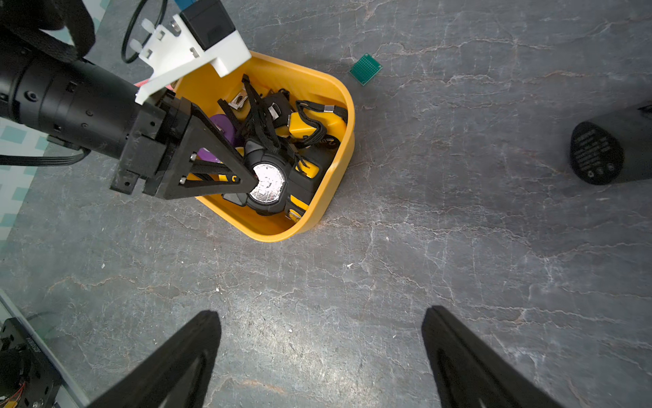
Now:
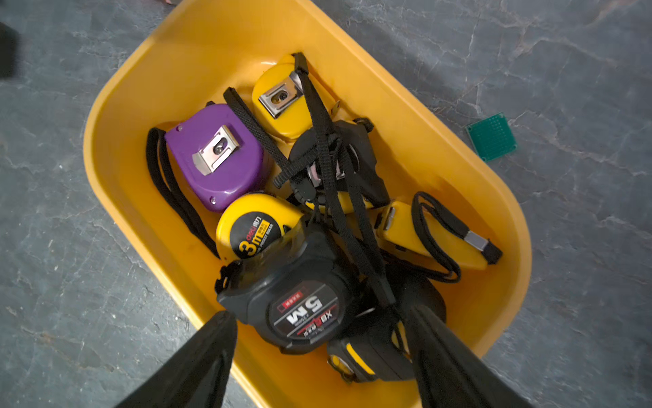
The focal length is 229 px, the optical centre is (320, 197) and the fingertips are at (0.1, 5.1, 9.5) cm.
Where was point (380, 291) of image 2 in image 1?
[288, 150]
